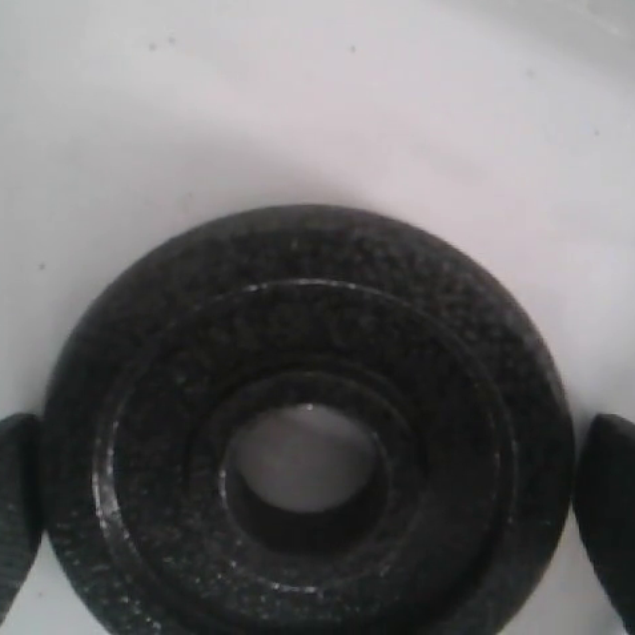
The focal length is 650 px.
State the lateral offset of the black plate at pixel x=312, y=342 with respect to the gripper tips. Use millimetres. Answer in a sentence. For the fingers to line up with the black plate at pixel x=312, y=342, the hand should shift 1 millimetre left.
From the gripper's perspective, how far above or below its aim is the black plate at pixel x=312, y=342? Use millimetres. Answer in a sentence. Relative to where the jaws point in the wrist view, the black plate at pixel x=312, y=342 is 29 millimetres up.
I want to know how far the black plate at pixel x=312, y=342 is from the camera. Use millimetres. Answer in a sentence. In this image, the depth of the black plate at pixel x=312, y=342 is roughly 101 millimetres.
